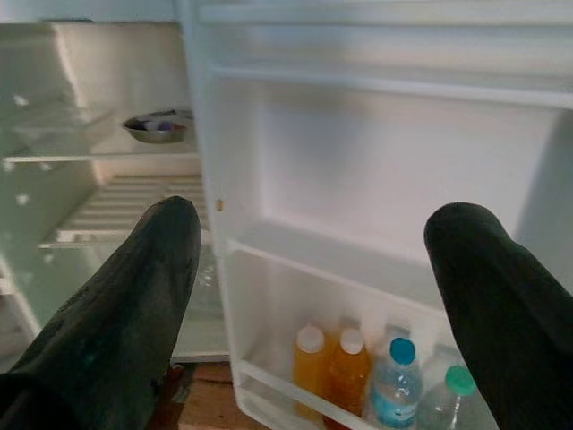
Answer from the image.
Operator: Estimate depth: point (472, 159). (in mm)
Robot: roughly 303 millimetres
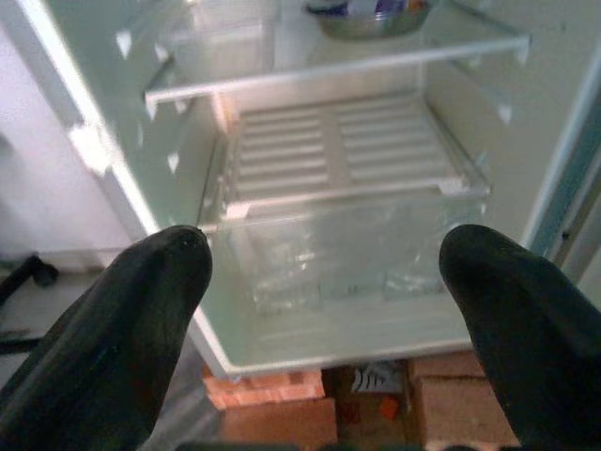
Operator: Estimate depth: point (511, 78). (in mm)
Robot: roughly 394 millimetres
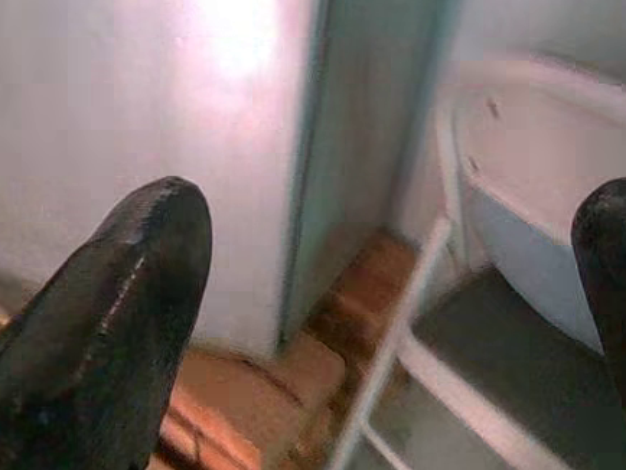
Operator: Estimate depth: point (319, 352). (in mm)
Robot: roughly 909 millimetres
